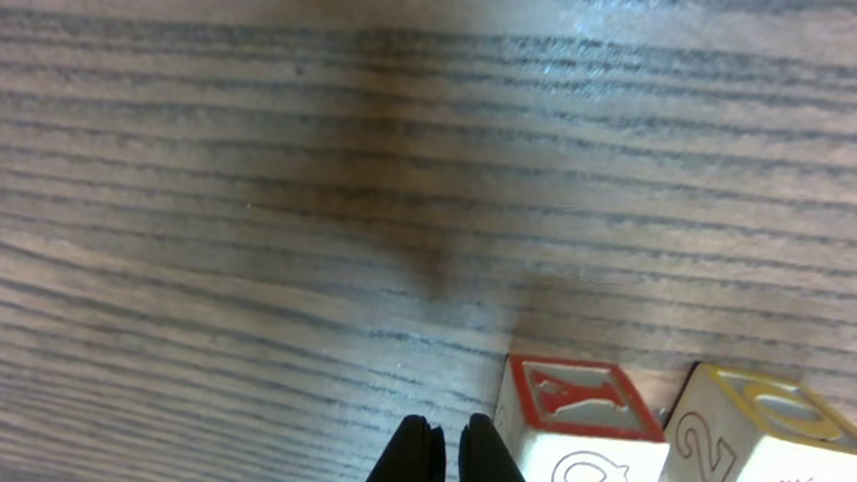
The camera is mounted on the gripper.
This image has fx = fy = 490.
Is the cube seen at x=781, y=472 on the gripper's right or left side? Right
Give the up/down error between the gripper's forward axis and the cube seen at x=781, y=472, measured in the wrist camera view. Down: 9 millimeters
